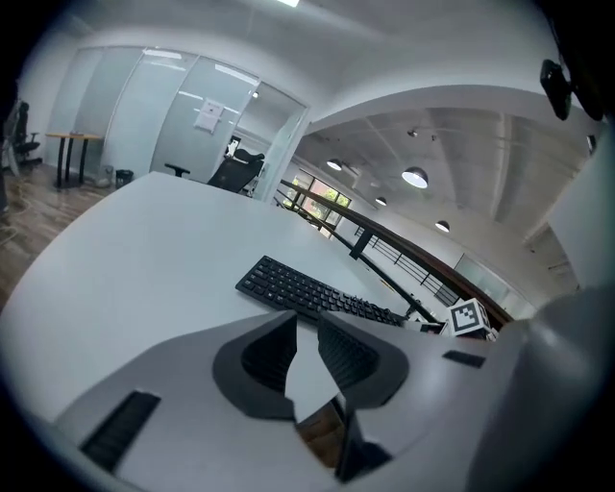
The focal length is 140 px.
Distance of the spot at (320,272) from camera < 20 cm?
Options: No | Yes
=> No
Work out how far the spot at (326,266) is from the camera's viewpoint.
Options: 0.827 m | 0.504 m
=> 0.504 m
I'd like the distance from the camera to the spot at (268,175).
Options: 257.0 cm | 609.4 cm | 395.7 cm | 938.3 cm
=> 257.0 cm
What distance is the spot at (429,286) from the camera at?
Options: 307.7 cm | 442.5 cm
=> 442.5 cm
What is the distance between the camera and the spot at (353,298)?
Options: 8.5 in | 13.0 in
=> 13.0 in
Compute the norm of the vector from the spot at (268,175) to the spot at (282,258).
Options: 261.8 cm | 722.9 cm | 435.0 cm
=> 261.8 cm
